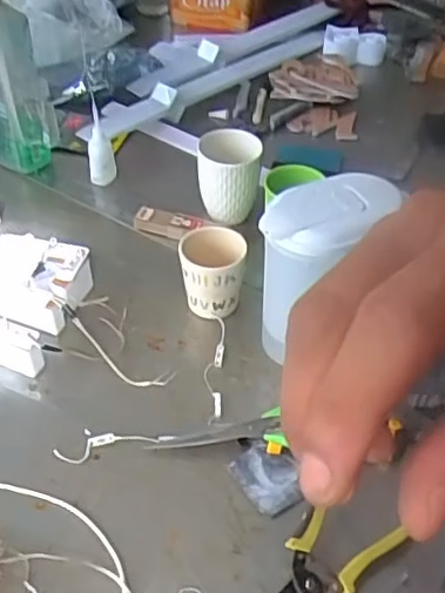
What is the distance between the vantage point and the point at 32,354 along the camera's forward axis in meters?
0.712

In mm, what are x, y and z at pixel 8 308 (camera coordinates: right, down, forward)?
(-234, 14, 756)

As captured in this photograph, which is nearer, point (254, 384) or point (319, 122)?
point (254, 384)

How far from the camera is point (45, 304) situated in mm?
751

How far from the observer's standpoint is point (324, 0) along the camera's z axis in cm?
142.8

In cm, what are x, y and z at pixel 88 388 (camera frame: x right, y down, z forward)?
(-14.0, 9.6, 71.2)

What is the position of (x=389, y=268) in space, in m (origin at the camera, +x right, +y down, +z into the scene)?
(0.040, -0.007, 0.162)

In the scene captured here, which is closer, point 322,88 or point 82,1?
point 322,88

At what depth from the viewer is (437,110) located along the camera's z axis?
3.715 ft

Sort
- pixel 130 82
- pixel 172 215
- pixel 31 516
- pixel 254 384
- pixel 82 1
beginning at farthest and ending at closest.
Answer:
pixel 82 1
pixel 130 82
pixel 172 215
pixel 254 384
pixel 31 516

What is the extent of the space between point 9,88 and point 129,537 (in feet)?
2.079

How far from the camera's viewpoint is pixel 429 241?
16.5cm

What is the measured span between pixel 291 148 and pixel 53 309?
48.2 cm

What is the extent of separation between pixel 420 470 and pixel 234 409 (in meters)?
0.530

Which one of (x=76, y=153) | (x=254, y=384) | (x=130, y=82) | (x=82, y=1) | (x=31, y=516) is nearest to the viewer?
(x=31, y=516)

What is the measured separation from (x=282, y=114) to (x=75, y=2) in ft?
1.725

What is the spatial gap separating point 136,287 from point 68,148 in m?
0.340

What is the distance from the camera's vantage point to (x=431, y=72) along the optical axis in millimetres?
1186

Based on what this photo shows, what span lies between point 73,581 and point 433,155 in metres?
0.828

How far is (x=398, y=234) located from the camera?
0.562ft

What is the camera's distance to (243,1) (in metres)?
1.361

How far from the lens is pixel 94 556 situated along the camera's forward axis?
0.564 m
